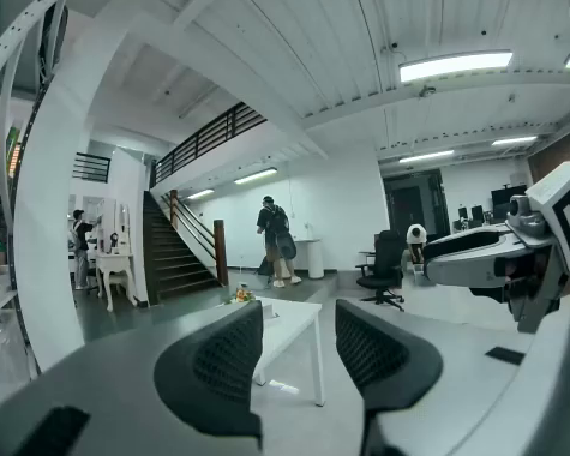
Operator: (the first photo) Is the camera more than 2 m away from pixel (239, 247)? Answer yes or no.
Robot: Yes.
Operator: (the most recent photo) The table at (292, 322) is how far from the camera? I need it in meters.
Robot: About 0.81 m.
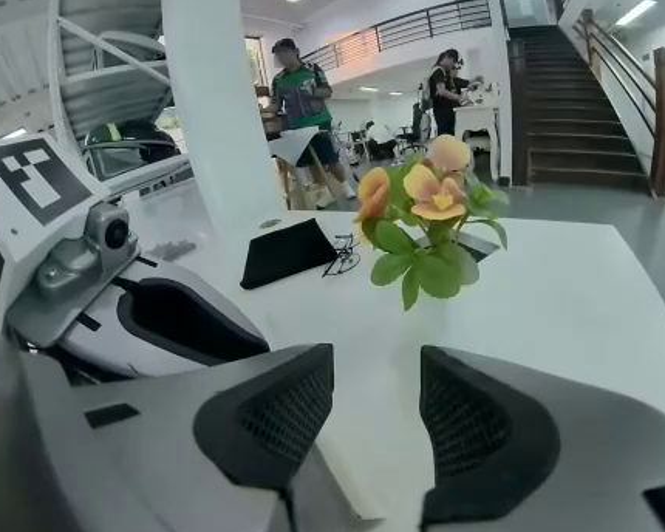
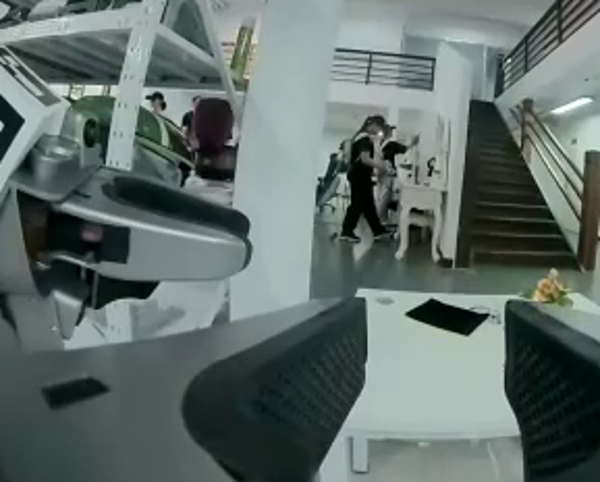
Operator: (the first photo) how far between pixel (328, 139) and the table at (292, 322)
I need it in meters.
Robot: About 3.20 m.
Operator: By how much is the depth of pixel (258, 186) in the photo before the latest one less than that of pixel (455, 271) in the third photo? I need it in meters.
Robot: 1.79 m.
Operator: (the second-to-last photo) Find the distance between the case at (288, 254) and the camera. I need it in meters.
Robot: About 0.39 m.
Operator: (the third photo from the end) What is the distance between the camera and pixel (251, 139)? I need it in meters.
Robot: About 2.95 m.
